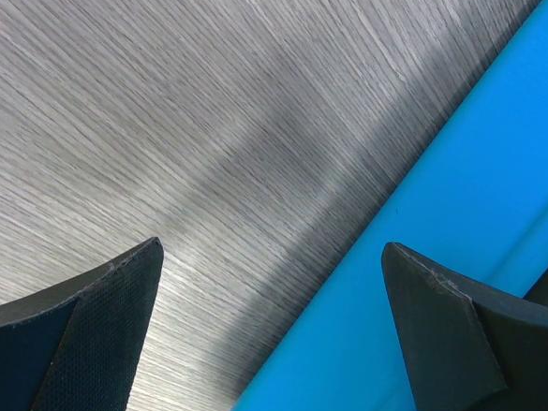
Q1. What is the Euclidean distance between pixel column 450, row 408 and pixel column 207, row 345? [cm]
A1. 15.8 cm

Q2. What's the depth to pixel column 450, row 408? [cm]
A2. 9.3 cm

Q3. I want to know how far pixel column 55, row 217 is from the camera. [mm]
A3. 165 mm

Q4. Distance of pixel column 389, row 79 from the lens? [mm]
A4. 184 mm

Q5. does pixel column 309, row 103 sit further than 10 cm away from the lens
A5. yes

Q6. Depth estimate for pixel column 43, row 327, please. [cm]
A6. 7.3 cm

